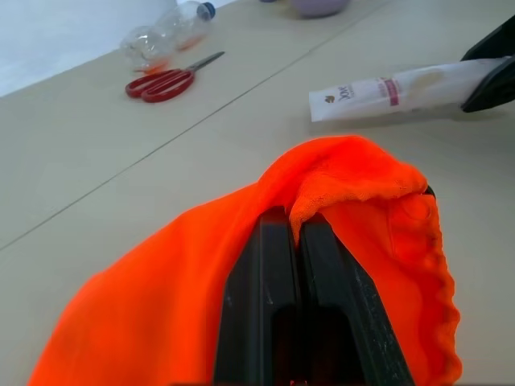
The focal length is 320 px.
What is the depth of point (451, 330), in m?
0.11
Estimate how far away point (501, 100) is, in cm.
24.4
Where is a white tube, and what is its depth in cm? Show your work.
Location: (428, 88)
Endpoints: (406, 71), (413, 109)
Apparent size = √((413 - 406)² + (109 - 71)²) = 39 px
Physical size ≈ 3.3 cm
Distance from the camera = focal length × physical size / apparent size = 320 × 3.3 / 39 = 27.1 cm
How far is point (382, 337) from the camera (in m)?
0.06
